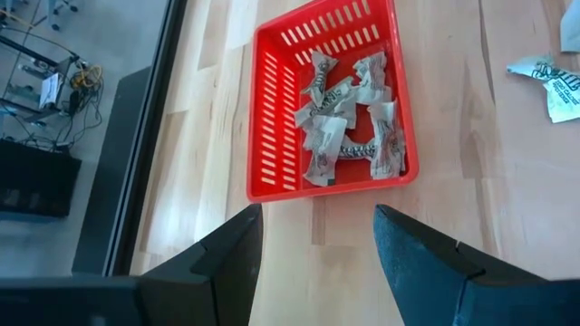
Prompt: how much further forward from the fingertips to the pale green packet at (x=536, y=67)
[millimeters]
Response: 89 mm.

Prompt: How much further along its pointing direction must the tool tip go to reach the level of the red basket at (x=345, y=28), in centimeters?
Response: 16.6 cm.

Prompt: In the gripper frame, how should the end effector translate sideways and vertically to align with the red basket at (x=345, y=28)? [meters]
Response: 0.033 m right and 0.079 m up.

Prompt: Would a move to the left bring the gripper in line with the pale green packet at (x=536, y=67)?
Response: Nope.

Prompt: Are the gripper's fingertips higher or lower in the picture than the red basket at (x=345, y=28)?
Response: Lower.

